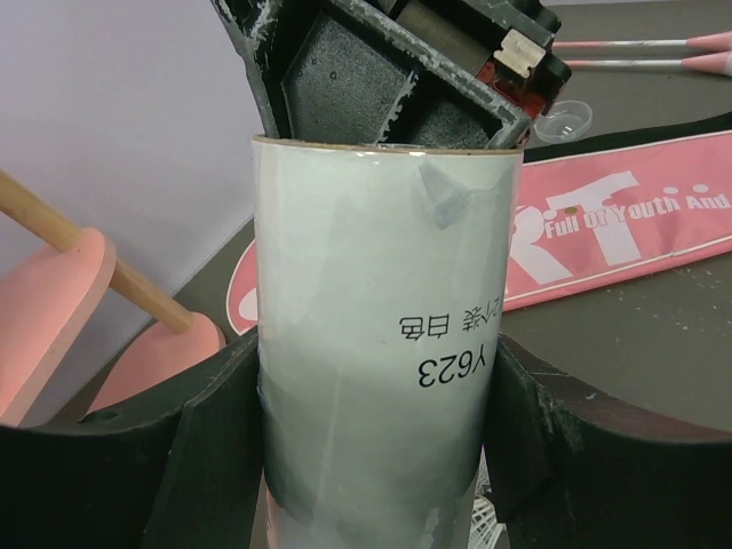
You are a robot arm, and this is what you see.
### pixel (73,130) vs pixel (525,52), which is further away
Looks like pixel (73,130).

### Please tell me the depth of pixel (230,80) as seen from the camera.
About 0.641m from the camera.

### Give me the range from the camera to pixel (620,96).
About 0.526m from the camera.

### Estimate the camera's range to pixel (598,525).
It's roughly 0.066m from the lens.

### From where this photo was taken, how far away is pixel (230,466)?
I'd estimate 0.098m.

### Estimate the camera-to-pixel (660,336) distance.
It's about 0.353m away.

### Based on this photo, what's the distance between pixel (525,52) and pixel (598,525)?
About 0.087m.

